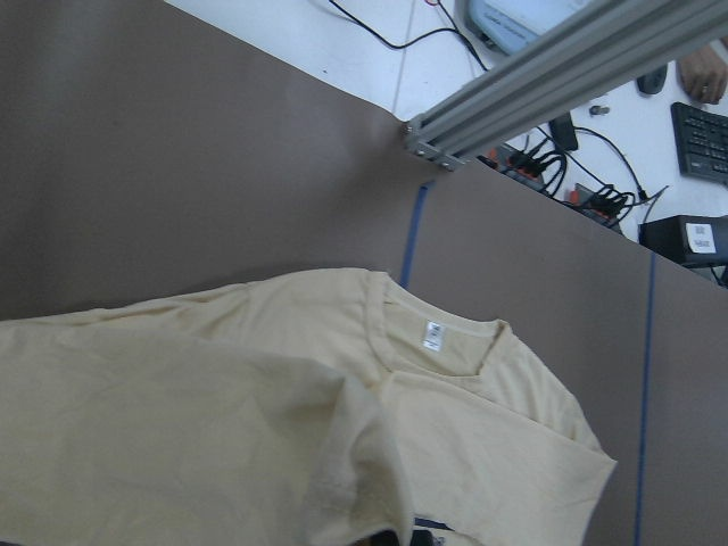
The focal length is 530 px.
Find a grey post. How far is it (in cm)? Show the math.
Location: (546, 68)
Opposite edges: (548, 32), (583, 104)
Apparent span = √((583 - 548)² + (104 - 32)²) = 80 px
True span ≈ 6.3 cm
Distance from the camera = focal length · true span / apparent span = 530 · 6.3 / 80 = 41.7 cm
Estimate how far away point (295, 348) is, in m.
0.44
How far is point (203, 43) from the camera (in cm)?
43.9
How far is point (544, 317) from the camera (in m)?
0.60
